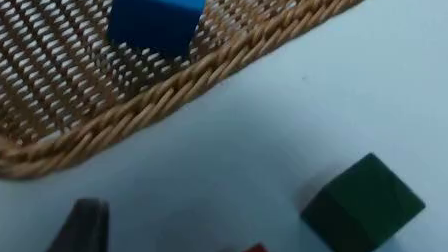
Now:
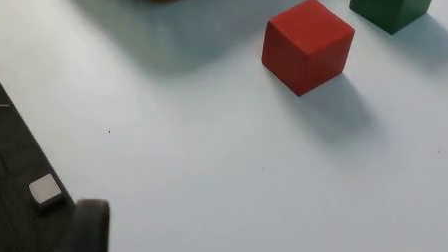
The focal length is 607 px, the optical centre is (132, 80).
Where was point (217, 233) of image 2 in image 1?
out of view
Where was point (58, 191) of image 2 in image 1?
out of view
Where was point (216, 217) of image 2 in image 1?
out of view
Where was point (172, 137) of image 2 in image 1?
out of view
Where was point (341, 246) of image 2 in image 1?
out of view
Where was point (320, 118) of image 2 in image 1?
out of view
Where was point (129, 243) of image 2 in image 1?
out of view
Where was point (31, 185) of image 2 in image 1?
out of view
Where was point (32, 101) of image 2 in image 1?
out of view
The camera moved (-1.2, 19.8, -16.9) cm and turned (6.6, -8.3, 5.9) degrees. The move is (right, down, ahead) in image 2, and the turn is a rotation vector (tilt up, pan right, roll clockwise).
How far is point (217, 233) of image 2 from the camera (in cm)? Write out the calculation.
Match in image 1: out of view, so can't triangulate
Depth ≈ 41.8 cm
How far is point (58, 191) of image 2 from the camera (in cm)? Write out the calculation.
Match in image 1: out of view, so can't triangulate
Depth ≈ 126.6 cm
